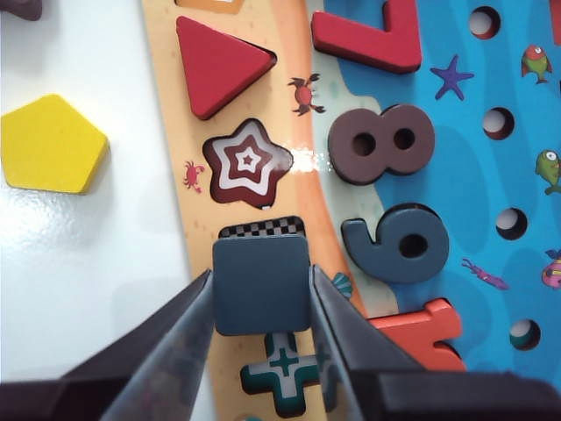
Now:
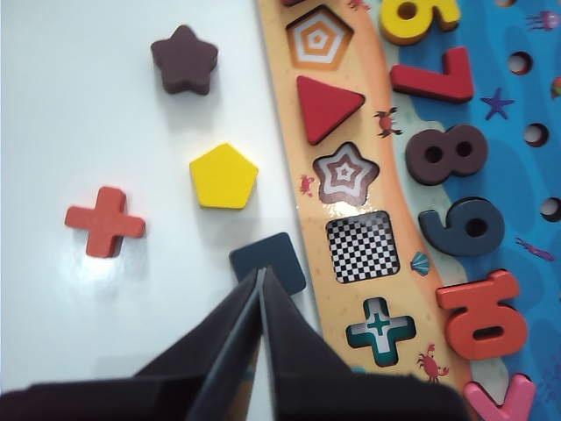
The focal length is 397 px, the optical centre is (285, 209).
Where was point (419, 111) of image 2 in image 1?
[349, 82]
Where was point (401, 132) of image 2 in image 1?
[323, 109]
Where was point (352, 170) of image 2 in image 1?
[259, 158]
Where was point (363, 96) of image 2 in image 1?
[273, 55]
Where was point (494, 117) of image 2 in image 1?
[447, 96]
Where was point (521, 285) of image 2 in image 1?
[465, 318]
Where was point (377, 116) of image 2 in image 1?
[292, 84]
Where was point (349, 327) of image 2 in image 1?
[245, 367]
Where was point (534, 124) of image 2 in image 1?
[496, 108]
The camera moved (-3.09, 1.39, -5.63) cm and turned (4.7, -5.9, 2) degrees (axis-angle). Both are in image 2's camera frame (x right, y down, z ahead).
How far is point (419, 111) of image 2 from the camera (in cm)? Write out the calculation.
Match in image 1: (349, 82)
Lens distortion: small
Corrected for the turn = (349, 82) rotated by (-4.7, 5.9, -2) degrees = (386, 112)
Disparity in x = 386 - 419 = -33 px
Pixels from centre = 386 - 285 = 101 px
Depth = (focal length · move right - pixels from centre · move ahead) / disparity = (397 · (-3.09) - 101 · (-5.63)) / (-33) = (-1226.73 - (-568.63)) / (-33) = -658.1 / (-33) = 19.9 cm
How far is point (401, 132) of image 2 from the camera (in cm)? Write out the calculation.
Match in image 1: (323, 109)
Lens distortion: small
Corrected for the turn = (323, 109) rotated by (-4.7, 5.9, -2) degrees = (361, 140)
Disparity in x = 361 - 401 = -40 px
Pixels from centre = 361 - 285 = 76 px
Depth = (focal length · move right - pixels from centre · move ahead) / disparity = (397 · (-3.09) - 76 · (-5.63)) / (-40) = (-1226.73 - (-427.88)) / (-40) = -798.85 / (-40) = 20.0 cm
